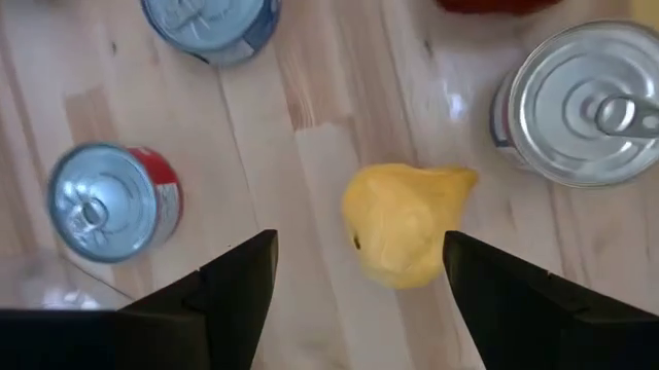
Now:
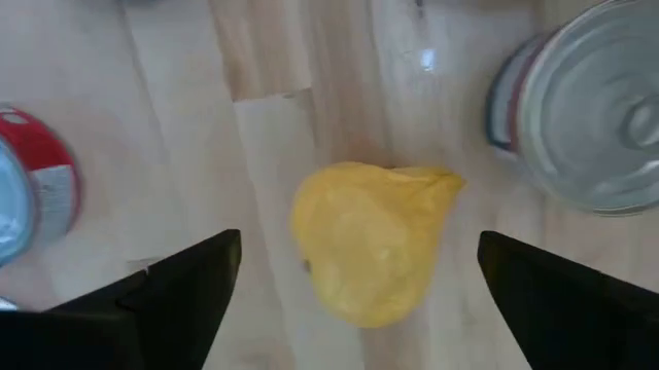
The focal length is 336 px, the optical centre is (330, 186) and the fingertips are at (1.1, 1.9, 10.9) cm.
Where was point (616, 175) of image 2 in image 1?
[598, 156]
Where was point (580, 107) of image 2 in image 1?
[557, 107]
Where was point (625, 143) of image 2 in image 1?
[602, 131]
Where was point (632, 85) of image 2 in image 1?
[595, 87]
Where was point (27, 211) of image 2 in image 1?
[153, 214]
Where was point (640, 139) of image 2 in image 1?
[613, 127]
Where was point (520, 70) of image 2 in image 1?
[507, 85]
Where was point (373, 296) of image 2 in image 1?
[407, 257]
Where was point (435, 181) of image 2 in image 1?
[452, 174]
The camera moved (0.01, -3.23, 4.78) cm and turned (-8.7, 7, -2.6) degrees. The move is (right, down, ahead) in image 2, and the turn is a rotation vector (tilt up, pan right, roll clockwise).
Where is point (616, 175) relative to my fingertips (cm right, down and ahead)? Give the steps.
Same point in image 1: (598, 156)
Lens distortion: small
With the camera's turn undone = (598, 156) rotated by (8.7, -7, 2.6) degrees = (543, 119)
Shift in x = 543 - 616 = -73 px
Pixels from centre = 543 - 330 = 213 px
Depth = (focal length * move right - pixels from centre * move ahead) / shift = (336 * 0.01 - 213 * 4.78) / (-73) = (3.36 - 1018.14) / (-73) = -1014.78 / (-73) = 13.9 cm
Right of the camera ≈ 12.0 cm
Down from the camera ≈ -0.5 cm
From the fingertips = (right, down, depth) - fingertips = (12.0, -0.5, 13.9) - (1.1, 1.9, 10.9) = (10.9, -2.4, 3.0) cm
Would closing now pinch that exact spot? no
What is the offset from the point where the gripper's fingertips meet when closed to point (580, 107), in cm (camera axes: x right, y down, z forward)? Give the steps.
Same point in image 1: (557, 107)
Lens distortion: small
With the camera's turn undone = (557, 107) rotated by (8.7, -7, 2.6) degrees = (514, 68)
Shift in x = 514 - 580 = -66 px
Pixels from centre = 514 - 330 = 184 px
Depth = (focal length * move right - pixels from centre * move ahead) / shift = (336 * 0.01 - 184 * 4.78) / (-66) = (3.36 - 879.52) / (-66) = -876.16 / (-66) = 13.3 cm
Right of the camera = (x - centre x) * depth / focal length = (580 - 330) * 13.3 / 336 = 9.9 cm
Down from the camera = (y - centre y) * depth / focal length = (107 - 186) * 13.3 / 336 = -3.1 cm
From the fingertips = (right, down, depth) - fingertips = (9.9, -3.1, 13.3) - (1.1, 1.9, 10.9) = (8.8, -5.0, 2.4) cm
Would closing now pinch that exact spot? no
